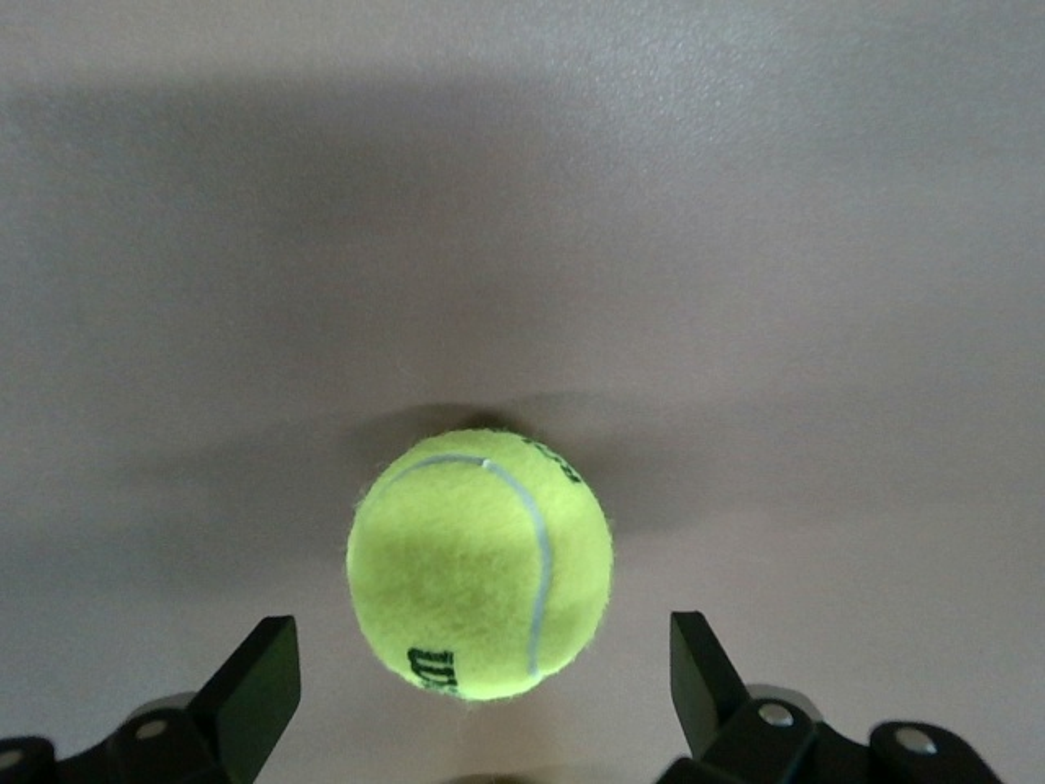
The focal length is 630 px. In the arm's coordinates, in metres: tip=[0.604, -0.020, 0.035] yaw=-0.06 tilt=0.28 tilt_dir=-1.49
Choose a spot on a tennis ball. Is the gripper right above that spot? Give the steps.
Tennis ball: at (480, 547)
Going straight down, the gripper lands at: (484, 624)
Gap right in the picture ~ 0.000 m
Gap up in the picture ~ 0.034 m
Picture right, in the arm's axes = (cos(yaw), sin(yaw)) = (cos(-0.06), sin(-0.06)) = (0.998, -0.060)
Picture up, in the arm's axes = (-sin(yaw), cos(yaw)) = (0.060, 0.998)
Move = gap right * picture right + gap up * picture up = 0.000 * (0.998, -0.060) + 0.034 * (0.060, 0.998) = (0.002, 0.034) m
Target = tip + move = (0.604, -0.020) + (0.002, 0.034) = (0.606, 0.014) m
Distance to move = sqrt(0.002**2 + 0.034**2) = 0.034 m
Lined up (within 0.02 m)? 0.034 >= 0.02, so no
